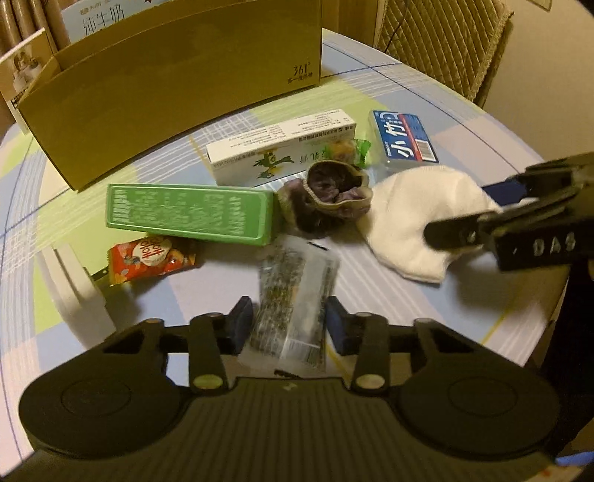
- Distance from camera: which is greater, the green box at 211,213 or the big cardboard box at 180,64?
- The big cardboard box lies farther out.
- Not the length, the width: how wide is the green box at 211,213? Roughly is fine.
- 29mm or so.
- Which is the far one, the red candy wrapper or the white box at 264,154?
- My answer is the white box.
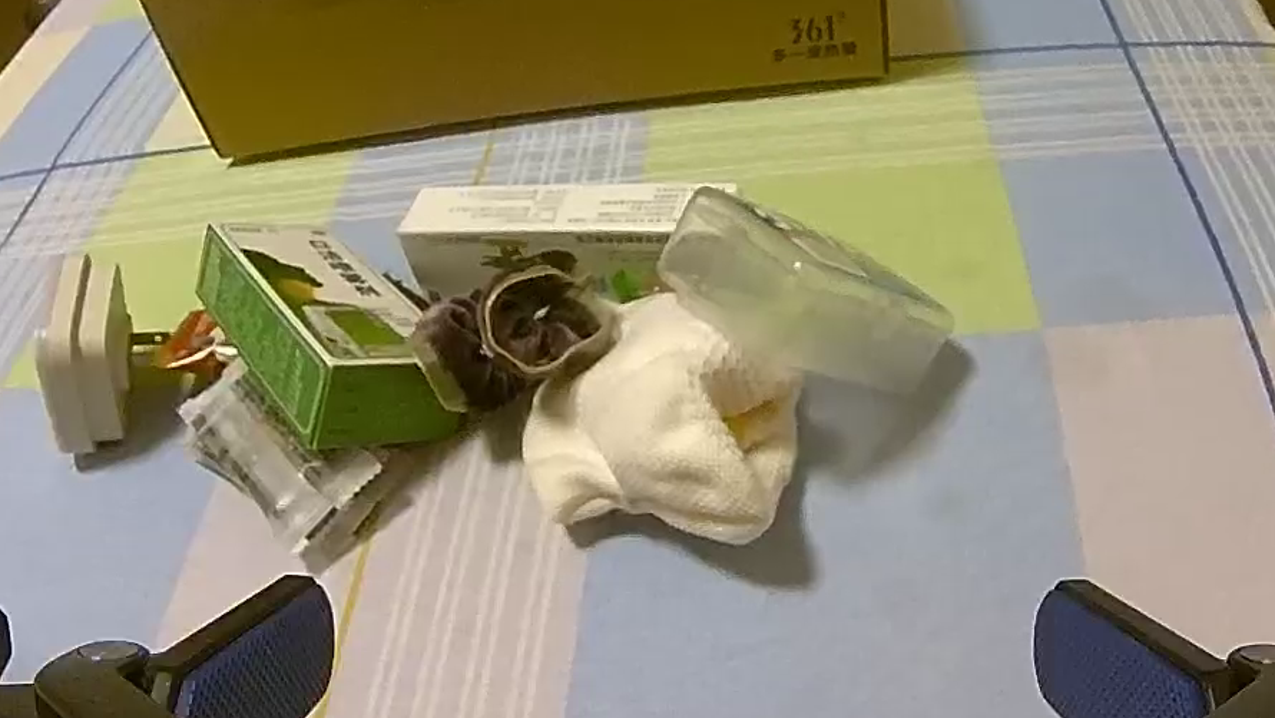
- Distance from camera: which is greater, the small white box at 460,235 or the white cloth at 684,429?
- The small white box lies farther out.
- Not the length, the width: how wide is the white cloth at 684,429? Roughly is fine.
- 82mm or so.
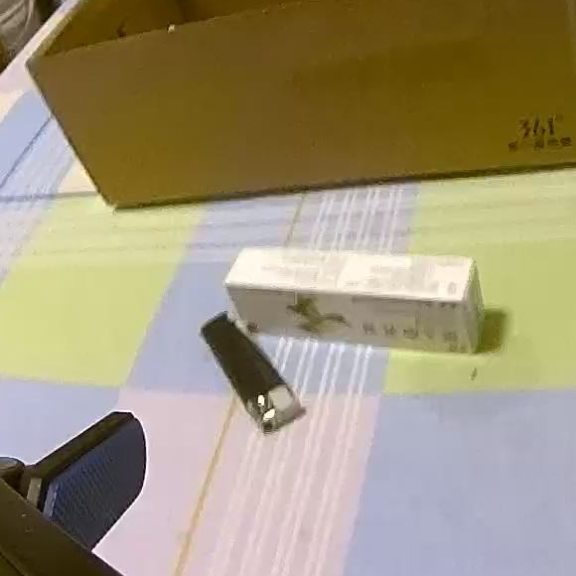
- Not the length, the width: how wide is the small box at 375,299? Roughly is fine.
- 44mm or so.
